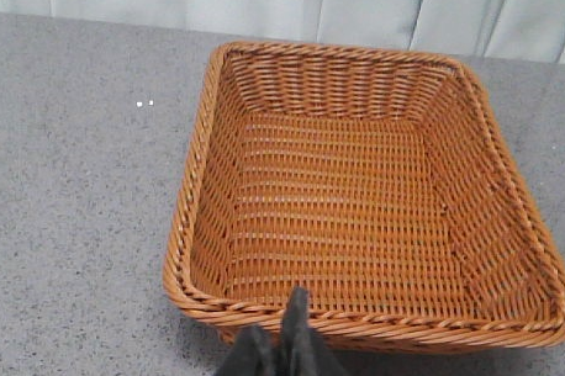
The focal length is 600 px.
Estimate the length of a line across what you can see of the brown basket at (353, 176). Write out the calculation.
True span ≈ 24.1 cm
Edges: (183, 185), (536, 211)
Span in the image = √((536 − 183)² + (211 − 185)²) = 354 px
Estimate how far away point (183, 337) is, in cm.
39.1
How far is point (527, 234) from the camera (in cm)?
40.2
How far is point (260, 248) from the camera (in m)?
0.44
